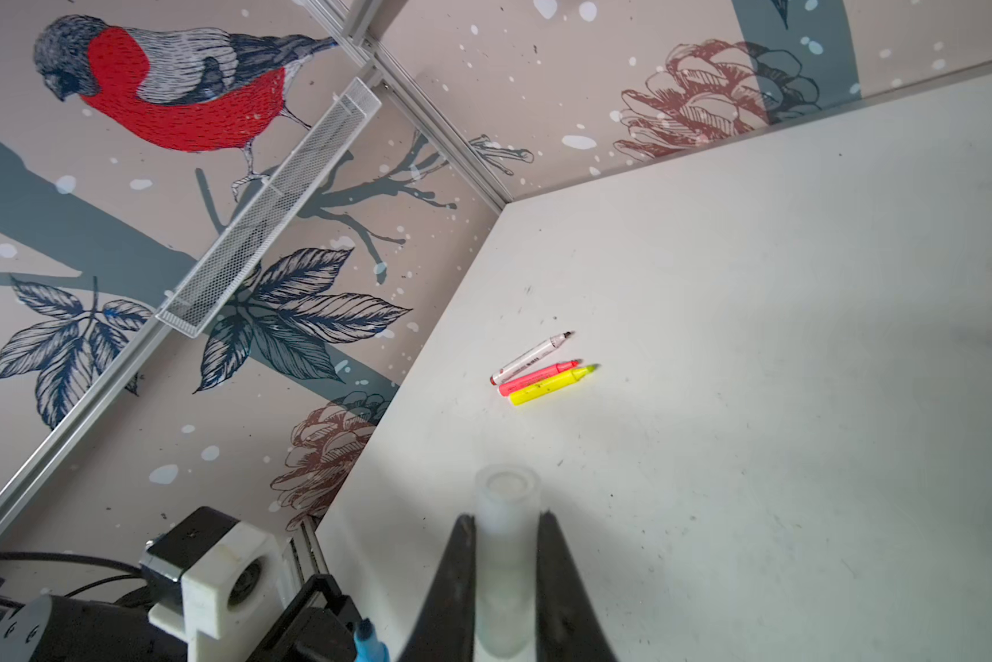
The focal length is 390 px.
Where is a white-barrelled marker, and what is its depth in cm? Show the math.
Location: (532, 357)
Endpoints: (491, 383), (573, 331)
Size in the image = sqrt((573 - 491)**2 + (383 - 331)**2) = 97 px
Actual size ~ 12.9 cm
Depth = focal length * actual size / size in the image = 390 * 12.9 / 97 = 51.9 cm
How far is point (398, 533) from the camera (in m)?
0.516
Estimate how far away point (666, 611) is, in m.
0.274
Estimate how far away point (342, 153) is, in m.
0.666
